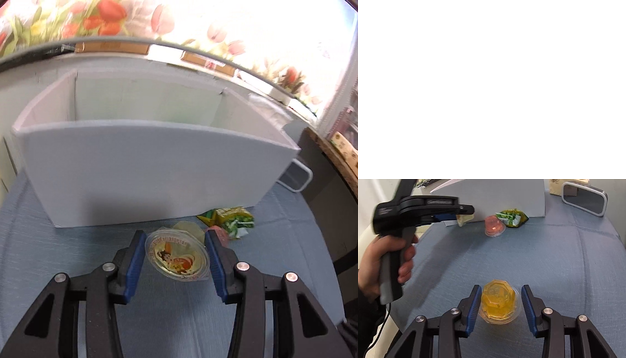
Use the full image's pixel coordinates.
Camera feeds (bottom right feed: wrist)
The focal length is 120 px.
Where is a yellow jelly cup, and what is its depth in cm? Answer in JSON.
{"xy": [499, 302], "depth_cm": 11.1}
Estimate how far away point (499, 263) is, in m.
0.195
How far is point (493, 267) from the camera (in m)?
0.192
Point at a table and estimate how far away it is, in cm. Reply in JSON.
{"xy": [570, 258], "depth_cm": 17.0}
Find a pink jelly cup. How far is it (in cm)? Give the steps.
Pixel: (494, 227)
Edges: (484, 226), (505, 225)
Size in pixels = sqrt((505 - 484)^2 + (226 - 225)^2) = 21 px
Physical size: about 4.5 cm
Distance from the camera = focal length * physical size / size in pixels = 120 * 4.5 / 21 = 25.7 cm
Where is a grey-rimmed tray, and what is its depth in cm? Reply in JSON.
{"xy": [584, 201], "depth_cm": 23.7}
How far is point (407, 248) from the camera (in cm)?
13.3
